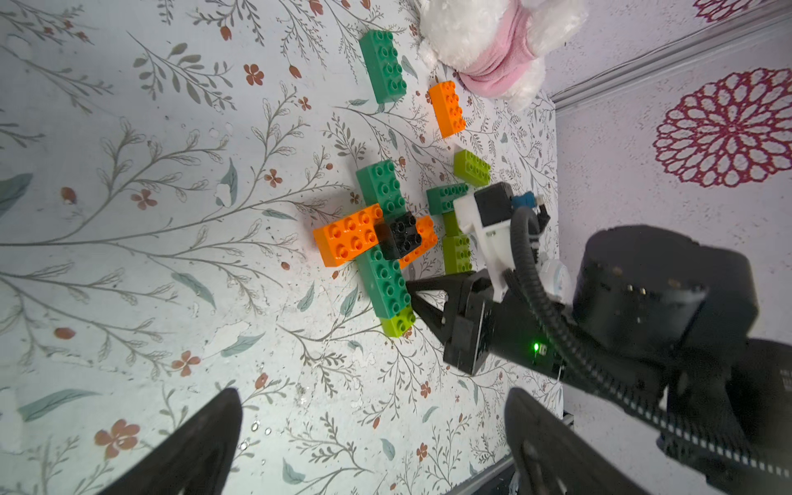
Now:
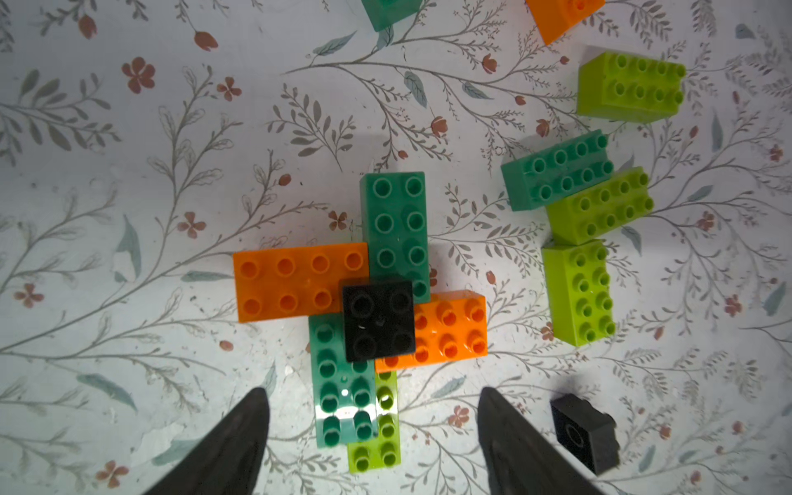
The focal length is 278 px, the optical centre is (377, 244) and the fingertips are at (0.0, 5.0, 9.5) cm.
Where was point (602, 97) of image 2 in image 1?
[465, 169]
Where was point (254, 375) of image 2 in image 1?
[301, 290]
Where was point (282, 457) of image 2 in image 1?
[312, 354]
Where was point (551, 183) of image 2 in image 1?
[448, 202]
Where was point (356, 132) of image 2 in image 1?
[366, 151]
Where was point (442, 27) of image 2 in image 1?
[404, 113]
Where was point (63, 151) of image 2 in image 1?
[194, 102]
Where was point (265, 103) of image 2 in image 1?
[322, 119]
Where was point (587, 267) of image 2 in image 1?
[462, 247]
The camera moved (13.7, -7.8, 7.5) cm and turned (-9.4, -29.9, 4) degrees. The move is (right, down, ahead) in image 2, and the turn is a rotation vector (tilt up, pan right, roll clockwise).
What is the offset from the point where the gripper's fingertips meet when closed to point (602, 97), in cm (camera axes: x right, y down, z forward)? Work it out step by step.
Same point in image 1: (465, 169)
Lens distortion: small
Corrected for the turn = (465, 169) rotated by (9.4, 29.9, -4) degrees = (687, 55)
Parallax in x = 687 - 602 = 85 px
Pixels from centre = 687 - 377 = 310 px
Depth = (focal length * move right - pixels from centre * move ahead) / parallax = (278 * 13.7 - 310 * 7.5) / 85 = (3808.6 - 2325) / 85 = 1483.6 / 85 = 17.5 cm
Right of the camera ~ 14.3 cm
Down from the camera ~ -8.7 cm
From the fingertips = (right, down, depth) - fingertips = (14.3, -8.7, 17.5) - (0.0, 5.0, 9.5) = (14.3, -13.7, 8.0) cm
Between the fingers? no
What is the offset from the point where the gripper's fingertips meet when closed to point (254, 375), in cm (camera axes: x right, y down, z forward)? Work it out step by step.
Same point in image 1: (301, 290)
Lens distortion: small
Corrected for the turn = (301, 290) rotated by (9.4, 29.9, -4) degrees = (451, 243)
Parallax in x = 451 - 254 = 197 px
Pixels from centre = 451 - 377 = 74 px
Depth = (focal length * move right - pixels from centre * move ahead) / parallax = (278 * 13.7 - 74 * 7.5) / 197 = (3808.6 - 555) / 197 = 3253.6 / 197 = 16.5 cm
Right of the camera ~ -7.2 cm
Down from the camera ~ 7.3 cm
From the fingertips = (right, down, depth) - fingertips = (-7.2, 7.3, 16.5) - (0.0, 5.0, 9.5) = (-7.2, 2.3, 7.0) cm
Between the fingers? no
